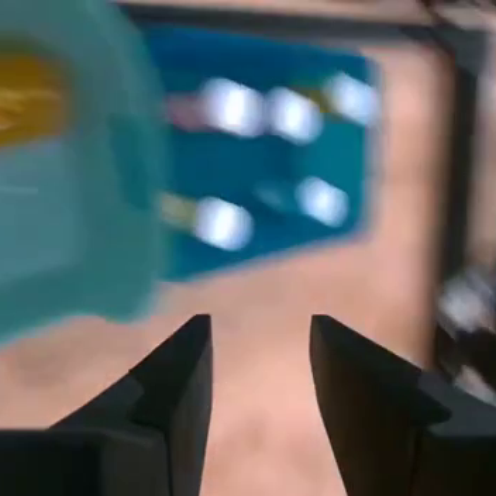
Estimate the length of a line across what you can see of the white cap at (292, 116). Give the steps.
Actual size ≈ 2.5 cm
Edge pixels: (283, 135), (303, 96)
Size in pixels = √((303 - 283)² + (135 - 96)²) = 44 px
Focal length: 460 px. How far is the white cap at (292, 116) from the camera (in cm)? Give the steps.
Depth = focal length · actual size / size in pixels = 460 · 2.5 / 44 = 26.1 cm
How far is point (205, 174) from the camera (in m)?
0.317
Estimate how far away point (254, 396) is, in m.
0.399
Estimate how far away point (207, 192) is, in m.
0.322
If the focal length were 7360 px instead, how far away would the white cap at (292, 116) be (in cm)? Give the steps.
Depth = focal length · actual size / size in pixels = 7360 · 2.5 / 44 = 418.2 cm
